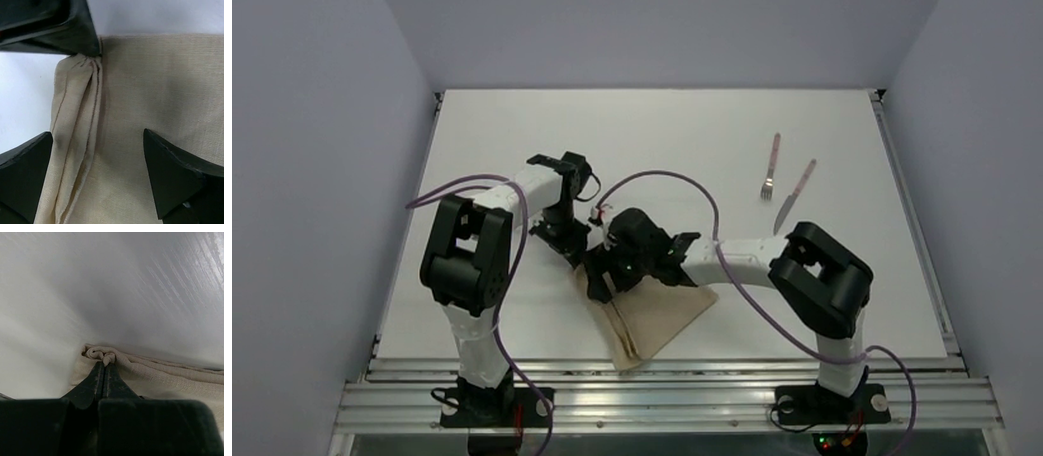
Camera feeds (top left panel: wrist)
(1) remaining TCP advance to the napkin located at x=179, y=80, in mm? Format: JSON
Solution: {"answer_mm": 21}
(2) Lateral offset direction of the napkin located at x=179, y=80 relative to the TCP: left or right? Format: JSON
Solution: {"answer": "right"}
